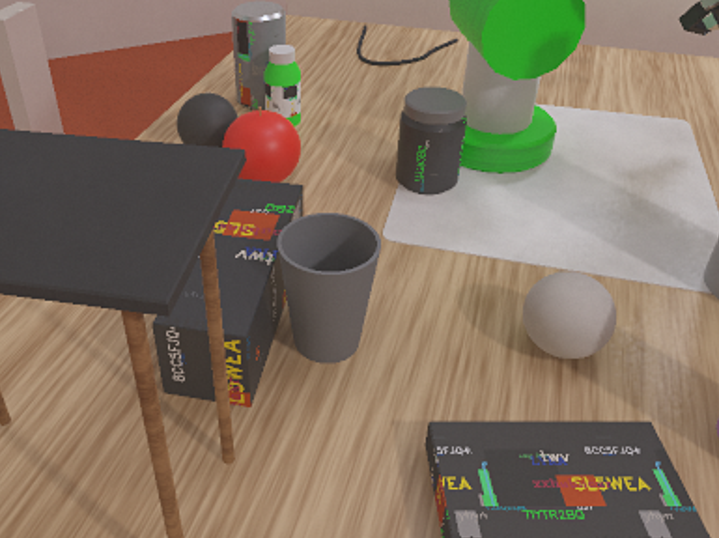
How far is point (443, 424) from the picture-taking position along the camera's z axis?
0.482m

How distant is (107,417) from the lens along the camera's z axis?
19.54 inches

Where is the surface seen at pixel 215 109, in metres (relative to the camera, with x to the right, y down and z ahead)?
(-0.157, -0.174, 0.748)

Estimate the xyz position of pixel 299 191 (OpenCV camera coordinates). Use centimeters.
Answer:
(-5.3, -6.8, 61.0)

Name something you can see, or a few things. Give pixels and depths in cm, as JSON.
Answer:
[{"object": "ball", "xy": [206, 120], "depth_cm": 74.3}, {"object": "cup", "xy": [324, 296], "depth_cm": 49.6}]

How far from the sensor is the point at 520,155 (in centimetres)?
76.8

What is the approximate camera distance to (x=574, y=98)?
3.092ft

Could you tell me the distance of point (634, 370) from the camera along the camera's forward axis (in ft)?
1.855

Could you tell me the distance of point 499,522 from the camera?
430mm

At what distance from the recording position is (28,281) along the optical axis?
0.832 ft

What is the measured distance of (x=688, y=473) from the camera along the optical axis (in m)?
0.496
